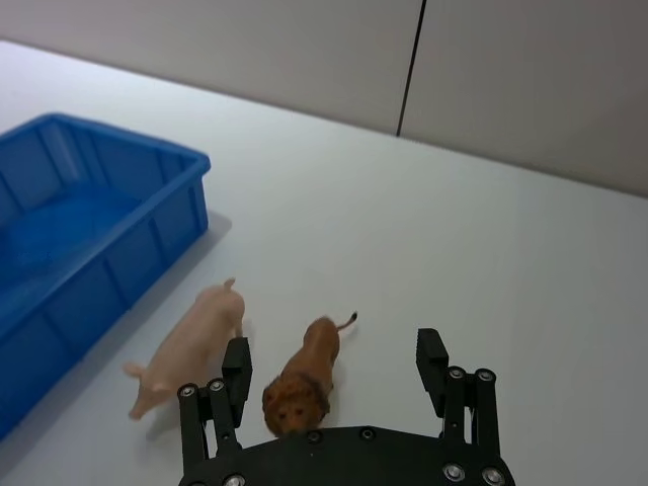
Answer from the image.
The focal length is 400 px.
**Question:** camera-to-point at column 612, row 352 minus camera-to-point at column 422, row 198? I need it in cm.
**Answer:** -13.3 cm

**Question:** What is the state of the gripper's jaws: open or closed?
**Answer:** Open

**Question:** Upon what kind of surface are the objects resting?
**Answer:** A plain white tabletop

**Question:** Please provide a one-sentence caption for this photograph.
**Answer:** A black robotic gripper is positioned near a toy lion and a toy pig beside a blue plastic bin.

